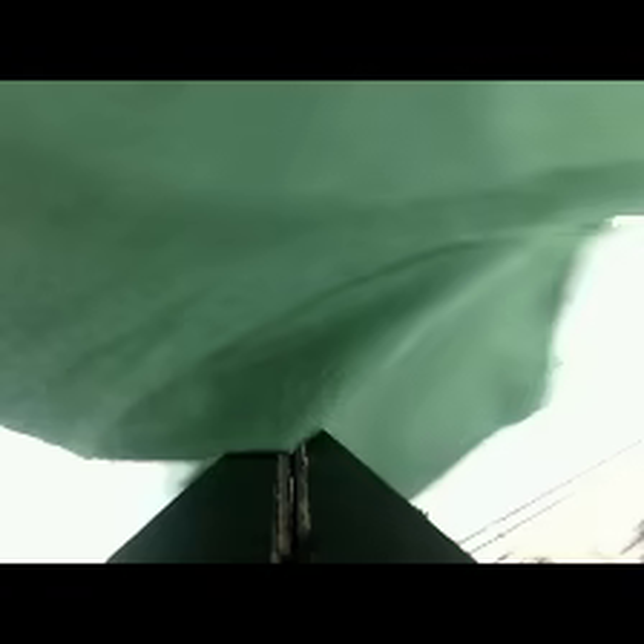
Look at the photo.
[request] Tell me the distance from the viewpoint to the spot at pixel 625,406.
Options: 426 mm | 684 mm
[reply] 426 mm
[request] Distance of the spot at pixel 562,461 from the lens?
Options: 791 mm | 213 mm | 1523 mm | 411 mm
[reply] 411 mm
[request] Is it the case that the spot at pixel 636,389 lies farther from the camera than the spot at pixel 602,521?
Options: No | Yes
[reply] No
